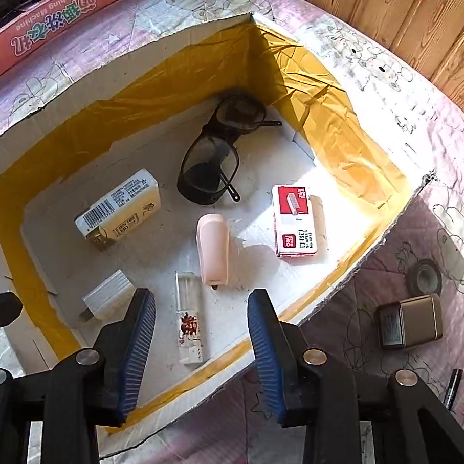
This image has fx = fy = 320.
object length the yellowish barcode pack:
0.075 m
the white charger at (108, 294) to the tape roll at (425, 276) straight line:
0.324 m
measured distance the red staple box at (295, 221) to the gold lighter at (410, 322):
0.148 m
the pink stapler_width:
0.026 m
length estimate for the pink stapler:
0.062 m
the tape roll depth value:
0.275 m
